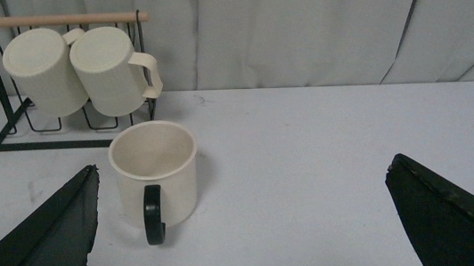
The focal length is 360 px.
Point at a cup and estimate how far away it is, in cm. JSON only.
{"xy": [152, 154], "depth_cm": 43.7}
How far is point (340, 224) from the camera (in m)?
0.39
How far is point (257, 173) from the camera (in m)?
0.46
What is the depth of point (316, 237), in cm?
37.4
